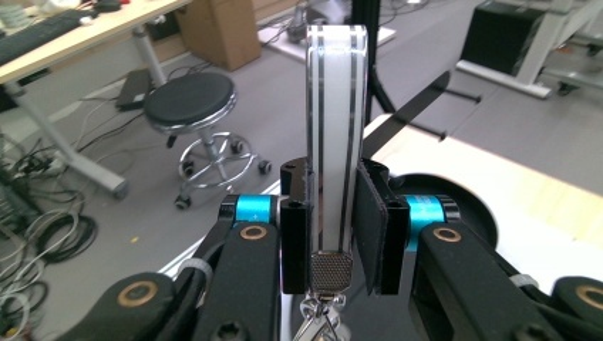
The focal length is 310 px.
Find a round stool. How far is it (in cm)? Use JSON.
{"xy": [189, 103], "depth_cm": 101.2}
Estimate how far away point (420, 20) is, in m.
2.36
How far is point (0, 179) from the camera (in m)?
1.18
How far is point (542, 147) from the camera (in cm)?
133.7
